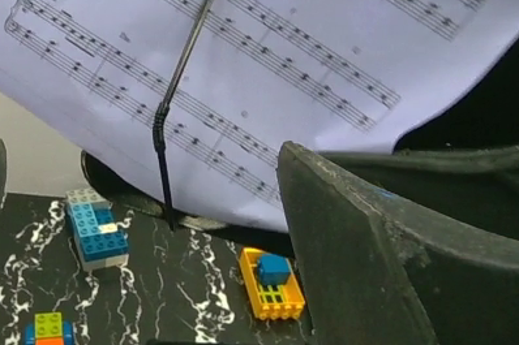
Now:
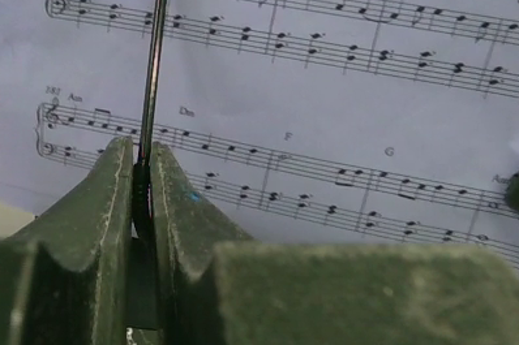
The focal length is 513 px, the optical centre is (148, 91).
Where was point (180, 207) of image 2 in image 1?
on the gripper
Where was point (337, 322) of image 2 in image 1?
on the gripper
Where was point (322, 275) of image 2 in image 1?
on the gripper
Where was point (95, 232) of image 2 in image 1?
on the gripper
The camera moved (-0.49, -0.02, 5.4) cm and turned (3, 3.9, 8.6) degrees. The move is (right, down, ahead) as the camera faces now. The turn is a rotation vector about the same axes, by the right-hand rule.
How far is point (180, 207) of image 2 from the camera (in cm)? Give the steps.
Same point in image 1: it moves with the camera, so can't triangulate
Depth by eye: about 9.4 cm
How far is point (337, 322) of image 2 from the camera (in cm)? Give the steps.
Same point in image 1: it moves with the camera, so can't triangulate
Depth by eye: about 3.1 cm
